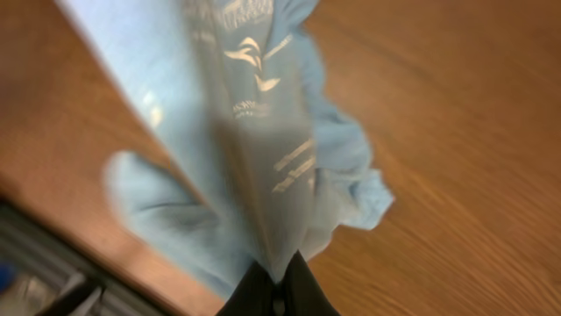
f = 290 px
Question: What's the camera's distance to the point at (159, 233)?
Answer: Around 394 mm

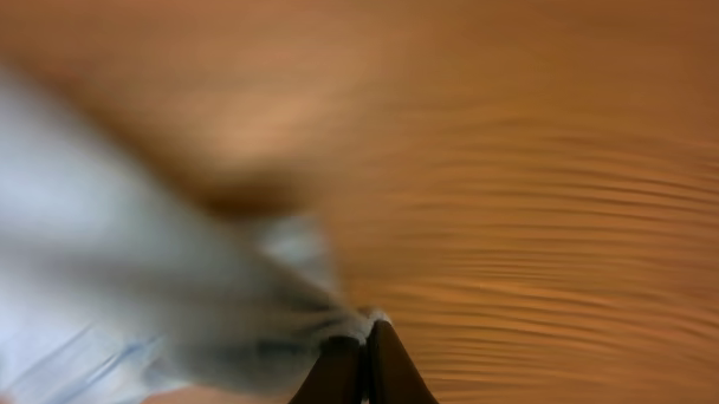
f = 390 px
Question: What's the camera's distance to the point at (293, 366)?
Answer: Around 247 mm

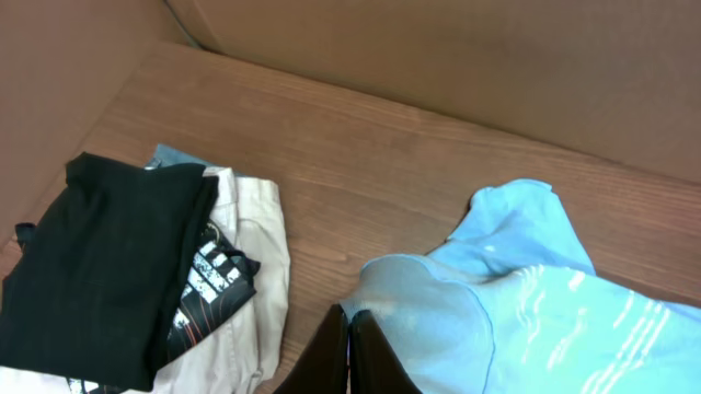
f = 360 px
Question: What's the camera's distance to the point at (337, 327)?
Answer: Around 78 mm

